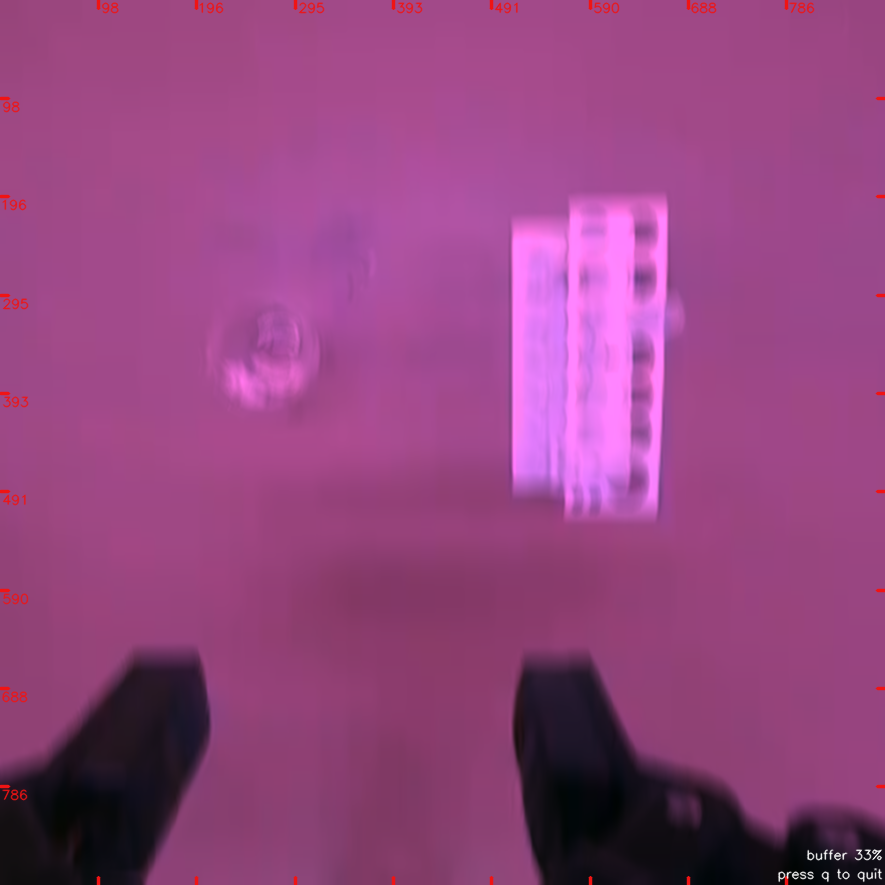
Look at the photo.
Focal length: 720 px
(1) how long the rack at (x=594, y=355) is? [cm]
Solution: 22.0 centimetres
